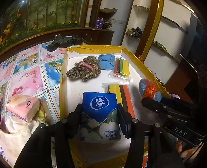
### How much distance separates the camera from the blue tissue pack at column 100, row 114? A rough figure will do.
9 cm

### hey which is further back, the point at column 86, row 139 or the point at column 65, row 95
The point at column 65, row 95

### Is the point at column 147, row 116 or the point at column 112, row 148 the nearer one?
The point at column 112, row 148

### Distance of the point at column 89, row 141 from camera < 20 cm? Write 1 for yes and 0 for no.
1

